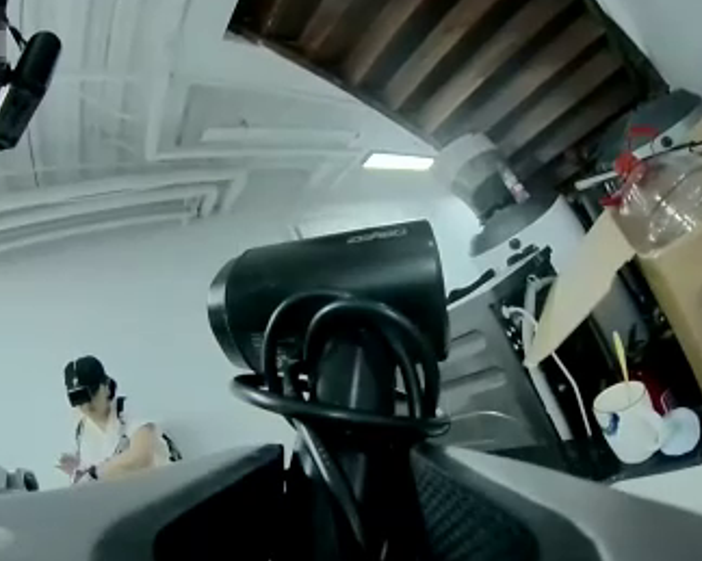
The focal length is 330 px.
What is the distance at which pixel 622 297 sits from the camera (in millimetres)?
1225

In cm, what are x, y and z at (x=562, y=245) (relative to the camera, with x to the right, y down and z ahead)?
(90.1, -15.0, 126.3)

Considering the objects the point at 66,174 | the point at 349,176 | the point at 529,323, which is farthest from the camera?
the point at 349,176

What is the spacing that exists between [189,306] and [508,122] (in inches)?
95.32

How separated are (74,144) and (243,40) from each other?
1199 mm

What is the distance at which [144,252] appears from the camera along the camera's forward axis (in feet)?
6.630

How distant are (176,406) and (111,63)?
1.922m

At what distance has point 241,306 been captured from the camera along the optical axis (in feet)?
0.460

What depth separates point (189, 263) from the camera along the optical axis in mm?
2182

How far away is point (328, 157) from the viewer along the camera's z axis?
2.749 m

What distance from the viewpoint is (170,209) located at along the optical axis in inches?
83.80

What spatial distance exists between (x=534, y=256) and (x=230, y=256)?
6.840 feet

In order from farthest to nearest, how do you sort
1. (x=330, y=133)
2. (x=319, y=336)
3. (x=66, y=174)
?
(x=330, y=133)
(x=66, y=174)
(x=319, y=336)

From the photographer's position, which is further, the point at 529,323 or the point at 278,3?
the point at 278,3

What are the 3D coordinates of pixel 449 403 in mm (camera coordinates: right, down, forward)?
(256, 320, 803)

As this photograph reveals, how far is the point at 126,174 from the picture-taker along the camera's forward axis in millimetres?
1730

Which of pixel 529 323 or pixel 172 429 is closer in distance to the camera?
pixel 529 323

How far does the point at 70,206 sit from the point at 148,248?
1.961 feet

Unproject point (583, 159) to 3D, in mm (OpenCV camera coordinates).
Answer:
(1603, -839, 1923)

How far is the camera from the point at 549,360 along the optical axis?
658 mm

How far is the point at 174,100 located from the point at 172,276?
1.128 m

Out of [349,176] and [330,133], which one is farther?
[349,176]

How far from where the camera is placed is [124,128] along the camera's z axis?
1.687m
